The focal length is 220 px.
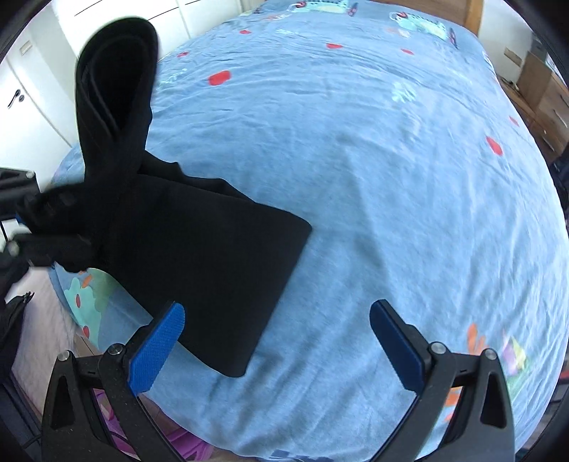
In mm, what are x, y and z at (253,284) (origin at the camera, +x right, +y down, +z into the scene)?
(-20, 38, 176)

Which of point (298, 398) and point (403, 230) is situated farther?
point (403, 230)

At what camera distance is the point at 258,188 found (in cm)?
22.7

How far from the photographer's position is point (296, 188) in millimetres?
219

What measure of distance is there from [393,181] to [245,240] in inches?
6.50

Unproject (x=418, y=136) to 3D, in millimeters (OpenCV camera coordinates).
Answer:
(192, -139, 232)

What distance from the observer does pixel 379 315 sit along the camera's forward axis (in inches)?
3.67

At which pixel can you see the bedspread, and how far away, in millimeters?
(373,170), 213 millimeters

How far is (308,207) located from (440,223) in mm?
145

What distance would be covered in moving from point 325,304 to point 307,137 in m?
0.19

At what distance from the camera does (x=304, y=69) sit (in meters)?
0.32

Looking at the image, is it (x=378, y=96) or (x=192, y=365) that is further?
(x=378, y=96)

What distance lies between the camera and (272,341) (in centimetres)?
17.5

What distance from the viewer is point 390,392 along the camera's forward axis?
137 mm

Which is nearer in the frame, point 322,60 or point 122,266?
point 122,266

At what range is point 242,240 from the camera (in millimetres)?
187

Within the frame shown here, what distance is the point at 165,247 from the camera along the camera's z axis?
0.19 m

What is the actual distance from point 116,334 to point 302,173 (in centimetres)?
29.3
